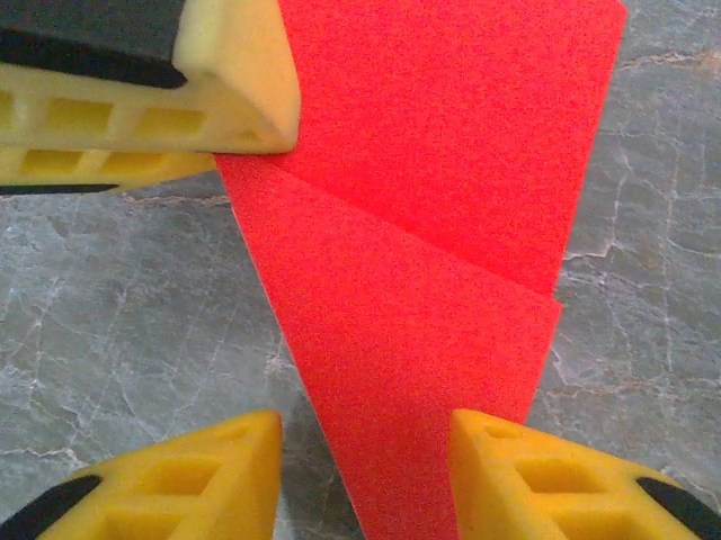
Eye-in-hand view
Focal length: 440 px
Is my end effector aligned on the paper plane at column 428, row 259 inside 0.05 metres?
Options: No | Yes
Yes

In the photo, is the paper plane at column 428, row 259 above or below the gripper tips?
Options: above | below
above

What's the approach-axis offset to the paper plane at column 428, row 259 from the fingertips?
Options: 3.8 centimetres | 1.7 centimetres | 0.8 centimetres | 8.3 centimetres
3.8 centimetres

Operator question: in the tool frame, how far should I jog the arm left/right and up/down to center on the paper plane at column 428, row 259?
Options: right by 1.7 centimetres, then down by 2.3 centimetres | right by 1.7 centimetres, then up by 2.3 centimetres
right by 1.7 centimetres, then up by 2.3 centimetres

